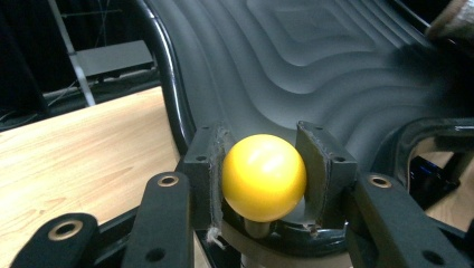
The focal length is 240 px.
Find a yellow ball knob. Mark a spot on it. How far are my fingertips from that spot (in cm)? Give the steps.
Where the fingertips would meet: at (257, 150), depth ≈ 11.4 cm
Yellow ball knob: at (264, 176), depth ≈ 8.2 cm
Ahead = object depth - fingertip depth = 8.2 - 11.4 = -3.2 cm
Right of the fingertips ≈ 0.0 cm
Down from the fingertips ≈ 0.7 cm
Total distance = sqrt(ahead^2 + right^2 + down^2) = sqrt((-3.2)^2 + 0.0^2 + 0.7^2) = 3.3 cm
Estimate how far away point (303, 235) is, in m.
0.09
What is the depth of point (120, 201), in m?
0.25
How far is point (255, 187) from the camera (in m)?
0.08
